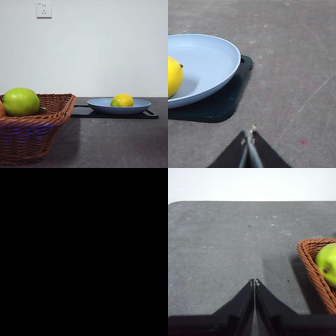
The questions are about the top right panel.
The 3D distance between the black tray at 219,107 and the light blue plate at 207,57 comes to 12 cm.
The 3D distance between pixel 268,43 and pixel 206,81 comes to 17 cm.
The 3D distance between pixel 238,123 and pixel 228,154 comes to 23 cm.
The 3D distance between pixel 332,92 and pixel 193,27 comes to 35 cm.
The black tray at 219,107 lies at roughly 35 cm from the camera.
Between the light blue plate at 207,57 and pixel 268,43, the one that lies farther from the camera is pixel 268,43.
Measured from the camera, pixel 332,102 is 36 cm away.
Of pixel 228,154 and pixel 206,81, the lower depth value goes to pixel 228,154.
